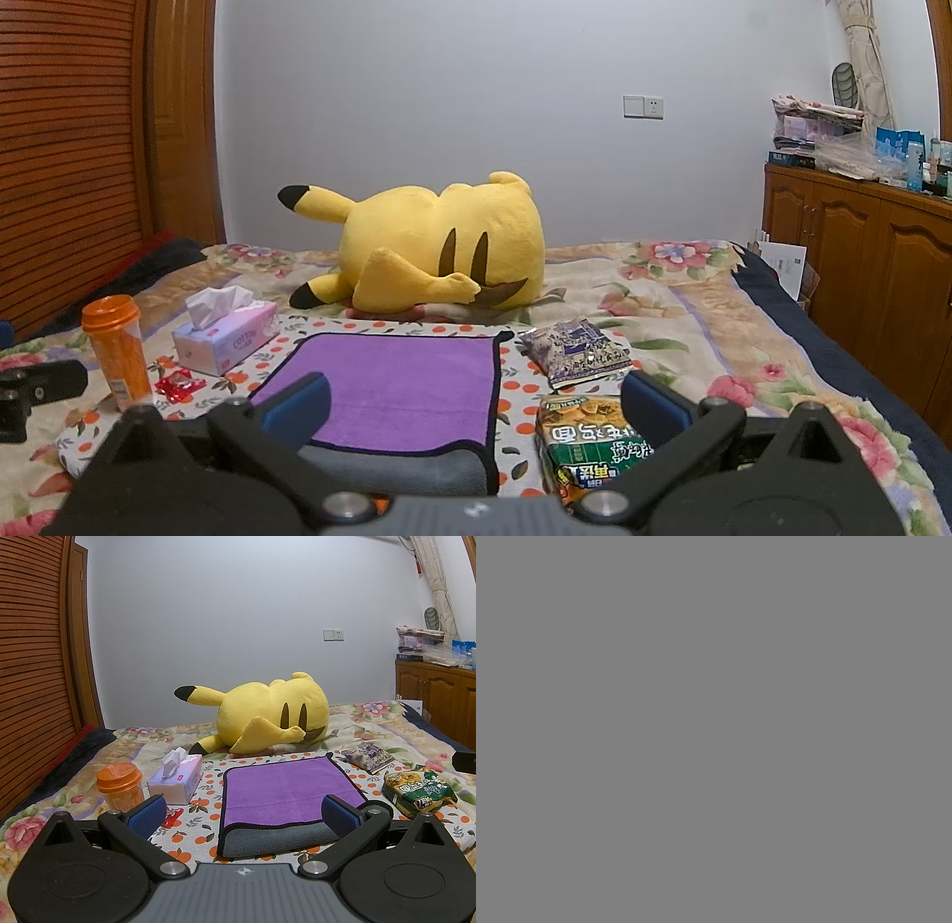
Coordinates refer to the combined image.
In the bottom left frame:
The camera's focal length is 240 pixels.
[INFO] nearer to lens (the yellow plush toy near (265,720) / the orange-dotted cloth near (207,828)): the orange-dotted cloth
[INFO] depth gap the flowered bed cover near (366,723) vs the orange-lidded jar near (119,785): 59cm
[INFO] line length the tissue box near (176,779) to the flowered bed cover near (366,723): 82cm
[INFO] estimated depth of the towel near (288,792): 50cm
[INFO] viewer distance to the wooden cabinet near (450,700): 110cm
[INFO] nearer item, the spot at pixel (394,691) vs the tissue box near (176,779): the tissue box near (176,779)
[INFO] the spot at pixel (287,571) distance to camera: 156cm
